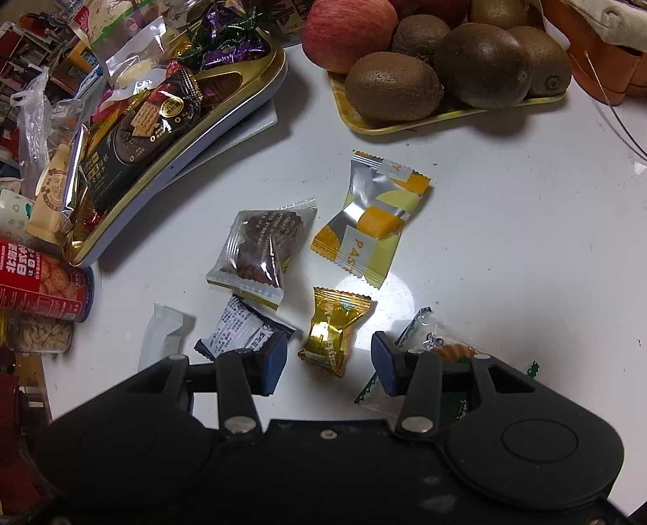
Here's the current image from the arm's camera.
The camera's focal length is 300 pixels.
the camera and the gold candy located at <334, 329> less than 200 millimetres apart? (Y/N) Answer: Y
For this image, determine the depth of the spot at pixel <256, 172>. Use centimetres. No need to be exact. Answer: Its depth is about 23 centimetres.
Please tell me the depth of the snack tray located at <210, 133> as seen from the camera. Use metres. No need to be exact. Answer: Approximately 0.20 metres.
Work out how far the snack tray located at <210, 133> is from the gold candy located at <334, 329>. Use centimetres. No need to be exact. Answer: About 17 centimetres apart.
